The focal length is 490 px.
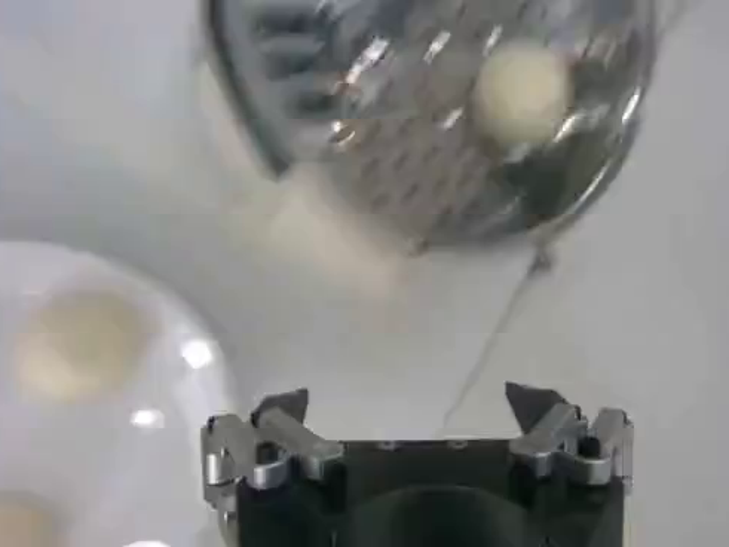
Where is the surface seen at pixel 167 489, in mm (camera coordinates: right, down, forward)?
(-169, 185, 417)

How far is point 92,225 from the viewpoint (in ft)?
1.27

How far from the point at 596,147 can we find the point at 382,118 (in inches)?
6.01

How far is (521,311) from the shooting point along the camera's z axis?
22.68 inches

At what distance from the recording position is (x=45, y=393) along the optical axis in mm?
378

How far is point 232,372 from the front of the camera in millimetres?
440

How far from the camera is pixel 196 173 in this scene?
0.42 metres

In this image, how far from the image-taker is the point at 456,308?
21.27 inches

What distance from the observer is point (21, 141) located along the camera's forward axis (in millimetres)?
364

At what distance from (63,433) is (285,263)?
22.2cm

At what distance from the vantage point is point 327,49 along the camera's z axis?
1.001 ft

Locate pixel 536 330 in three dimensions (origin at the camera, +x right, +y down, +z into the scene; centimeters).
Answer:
(21.3, 7.0, 58.7)

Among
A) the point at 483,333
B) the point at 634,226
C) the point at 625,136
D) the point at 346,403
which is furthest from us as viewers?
the point at 634,226

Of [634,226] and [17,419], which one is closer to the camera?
[17,419]

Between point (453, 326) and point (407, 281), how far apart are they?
0.261 ft

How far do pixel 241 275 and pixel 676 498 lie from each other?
0.74 meters

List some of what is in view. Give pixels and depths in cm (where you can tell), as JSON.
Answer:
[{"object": "thin cable", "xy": [489, 348]}, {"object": "steamer", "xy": [400, 136], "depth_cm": 33.3}, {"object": "baozi", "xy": [521, 86], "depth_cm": 33.1}]

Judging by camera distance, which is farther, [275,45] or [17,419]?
[17,419]
